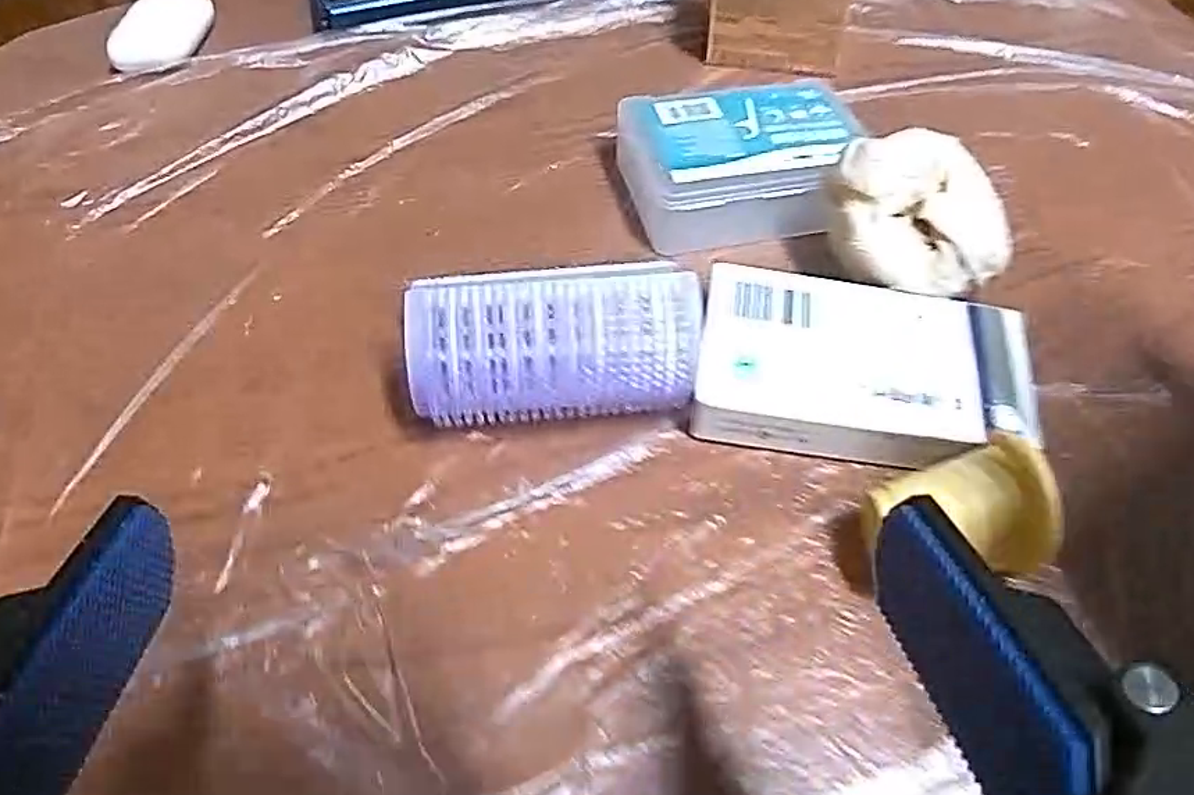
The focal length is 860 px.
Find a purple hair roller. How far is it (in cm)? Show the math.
Location: (548, 343)
Edges: (402, 354), (700, 335)
Size in the image = √((700 − 402)² + (354 − 335)²) = 299 px
Actual size ≈ 6.9 cm
Depth = focal length × actual size / size in the image = 860 × 6.9 / 299 = 19.8 cm
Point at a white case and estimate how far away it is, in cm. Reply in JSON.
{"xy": [159, 29], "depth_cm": 35.1}
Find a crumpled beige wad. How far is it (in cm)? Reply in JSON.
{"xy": [920, 210], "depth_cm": 22.7}
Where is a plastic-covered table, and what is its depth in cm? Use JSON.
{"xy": [195, 232], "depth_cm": 27.5}
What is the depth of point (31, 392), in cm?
22.8
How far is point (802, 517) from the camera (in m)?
0.196
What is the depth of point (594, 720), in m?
0.164
